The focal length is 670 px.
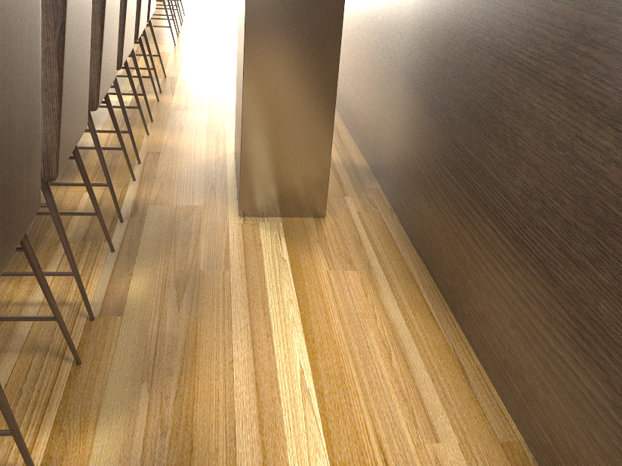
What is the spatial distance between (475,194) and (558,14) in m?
0.54

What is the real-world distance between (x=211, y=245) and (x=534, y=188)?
110cm

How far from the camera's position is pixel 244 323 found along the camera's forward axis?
1.79m

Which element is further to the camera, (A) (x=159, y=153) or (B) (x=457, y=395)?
(A) (x=159, y=153)

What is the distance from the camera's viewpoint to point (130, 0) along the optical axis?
2.62 metres

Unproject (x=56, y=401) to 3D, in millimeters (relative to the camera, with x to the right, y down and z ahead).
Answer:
(-560, 370, 1474)

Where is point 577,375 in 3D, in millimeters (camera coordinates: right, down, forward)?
(495, 263, 1266)

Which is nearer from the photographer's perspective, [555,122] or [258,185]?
[555,122]

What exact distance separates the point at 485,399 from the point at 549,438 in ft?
0.77

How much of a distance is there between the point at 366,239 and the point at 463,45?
752mm

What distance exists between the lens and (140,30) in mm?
3141

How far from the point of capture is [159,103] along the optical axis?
11.8 feet

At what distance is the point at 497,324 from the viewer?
5.29ft

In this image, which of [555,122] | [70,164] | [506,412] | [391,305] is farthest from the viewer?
[70,164]

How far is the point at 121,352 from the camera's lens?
1.64m

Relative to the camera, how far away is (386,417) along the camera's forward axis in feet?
4.96

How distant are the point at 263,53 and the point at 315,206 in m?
0.58

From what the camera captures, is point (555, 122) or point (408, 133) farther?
point (408, 133)

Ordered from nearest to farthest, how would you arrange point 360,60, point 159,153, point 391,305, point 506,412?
point 506,412
point 391,305
point 159,153
point 360,60

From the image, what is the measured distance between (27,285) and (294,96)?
1.02 m

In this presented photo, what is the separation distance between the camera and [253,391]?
5.10 ft

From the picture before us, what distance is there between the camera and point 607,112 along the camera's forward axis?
3.82 feet

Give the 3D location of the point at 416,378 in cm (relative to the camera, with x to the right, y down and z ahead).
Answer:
(25, 35, 165)
